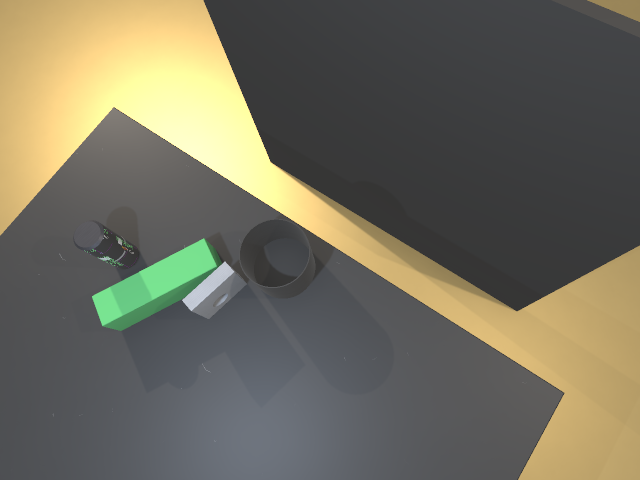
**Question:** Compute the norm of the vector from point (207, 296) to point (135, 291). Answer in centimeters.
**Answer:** 13.8 cm

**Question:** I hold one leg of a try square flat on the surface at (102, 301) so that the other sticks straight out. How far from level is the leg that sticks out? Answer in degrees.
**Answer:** 90 degrees

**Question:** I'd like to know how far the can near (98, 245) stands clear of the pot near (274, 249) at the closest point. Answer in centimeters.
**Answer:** 22.0 cm

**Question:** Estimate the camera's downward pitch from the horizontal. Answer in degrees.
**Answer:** 71 degrees

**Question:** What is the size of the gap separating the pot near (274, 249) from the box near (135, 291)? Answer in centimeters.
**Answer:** 4.7 cm

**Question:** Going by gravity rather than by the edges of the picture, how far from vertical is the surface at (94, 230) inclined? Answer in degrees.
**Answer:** 88 degrees

